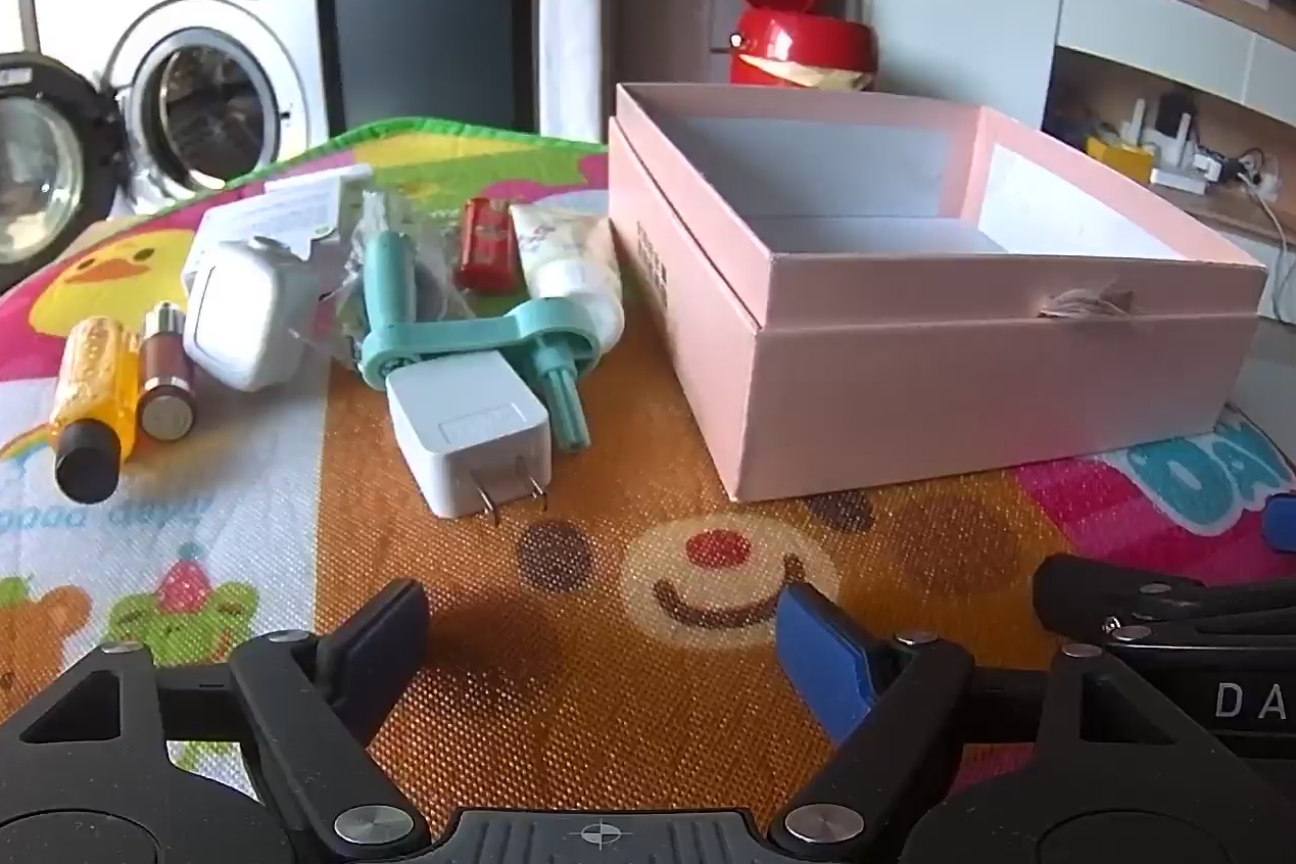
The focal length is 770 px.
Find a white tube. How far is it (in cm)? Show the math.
Location: (571, 255)
Opposite edges: (526, 286), (618, 270)
Size in pixels = √((618 - 526)² + (286 - 270)²) = 93 px
Actual size ≈ 3.2 cm
Distance = focal length × actual size / size in pixels = 770 × 3.2 / 93 = 26.5 cm
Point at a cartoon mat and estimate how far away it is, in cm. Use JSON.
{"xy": [35, 521], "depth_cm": 17.9}
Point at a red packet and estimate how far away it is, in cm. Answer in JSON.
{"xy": [489, 242], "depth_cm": 31.1}
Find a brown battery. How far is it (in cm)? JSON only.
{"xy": [168, 373], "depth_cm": 21.5}
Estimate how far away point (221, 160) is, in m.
1.354
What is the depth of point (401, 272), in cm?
23.2
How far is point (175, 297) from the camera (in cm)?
29.9
